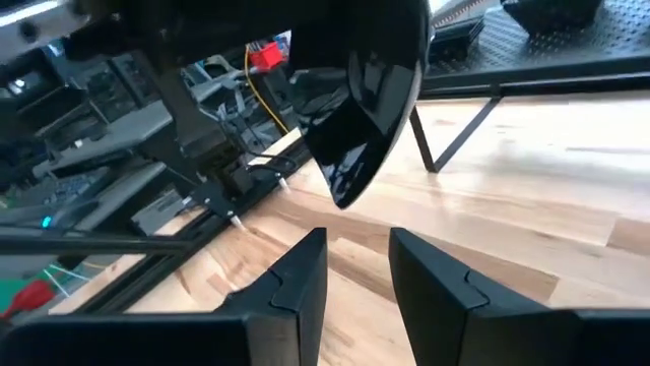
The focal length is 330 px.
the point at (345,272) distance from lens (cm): 36.6
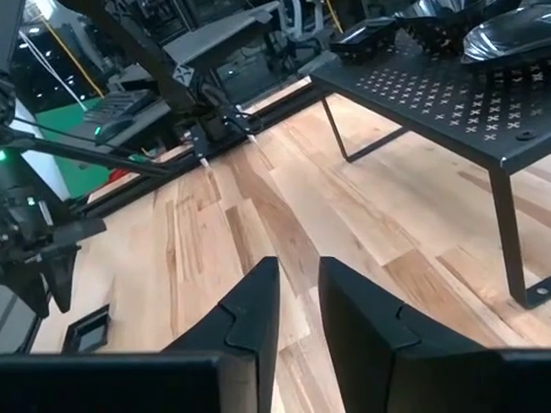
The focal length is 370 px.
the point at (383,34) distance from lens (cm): 40.5
